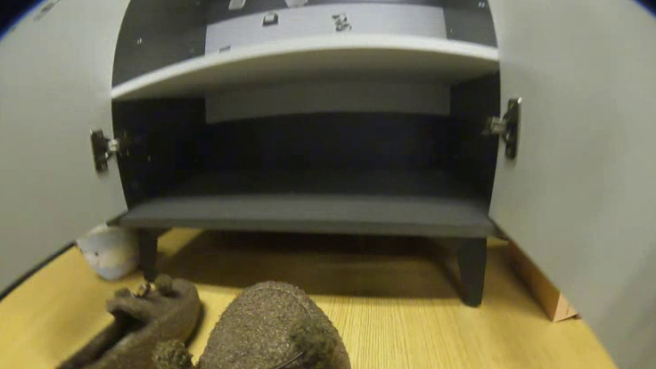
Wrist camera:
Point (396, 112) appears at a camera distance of 20 in.
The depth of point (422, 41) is 9 in.
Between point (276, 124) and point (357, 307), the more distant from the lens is point (276, 124).
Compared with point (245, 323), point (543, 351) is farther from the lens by 2 in.
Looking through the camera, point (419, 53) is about 10 in away.
